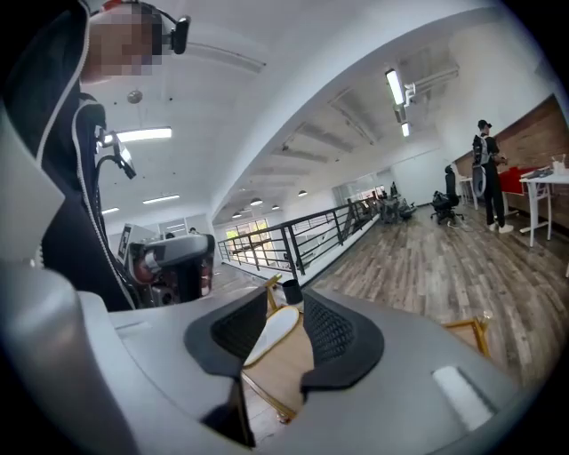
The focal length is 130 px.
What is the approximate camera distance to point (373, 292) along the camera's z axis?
120.3 centimetres

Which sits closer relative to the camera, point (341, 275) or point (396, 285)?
point (396, 285)

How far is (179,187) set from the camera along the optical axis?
450.5 cm

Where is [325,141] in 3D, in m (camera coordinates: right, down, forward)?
(1.502, -2.898, 4.327)

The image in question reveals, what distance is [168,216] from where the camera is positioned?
4253 mm

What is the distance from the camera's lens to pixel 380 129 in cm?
381.9

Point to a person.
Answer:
(488, 173)

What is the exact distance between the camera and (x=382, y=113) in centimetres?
287.1

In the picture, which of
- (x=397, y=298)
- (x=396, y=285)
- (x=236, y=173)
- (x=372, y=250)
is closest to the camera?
(x=397, y=298)

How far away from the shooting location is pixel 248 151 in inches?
85.33

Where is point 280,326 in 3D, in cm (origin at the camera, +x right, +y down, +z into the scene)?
(-1.3, 36.6, 39.8)

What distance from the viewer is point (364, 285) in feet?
4.597

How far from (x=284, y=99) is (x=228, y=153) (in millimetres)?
2101

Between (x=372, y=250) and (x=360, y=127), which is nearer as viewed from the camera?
(x=372, y=250)

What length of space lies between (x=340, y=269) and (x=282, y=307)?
1842mm

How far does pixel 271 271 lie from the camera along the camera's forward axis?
258.6cm

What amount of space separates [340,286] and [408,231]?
7.853 feet

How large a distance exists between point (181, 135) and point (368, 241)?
16.699 ft
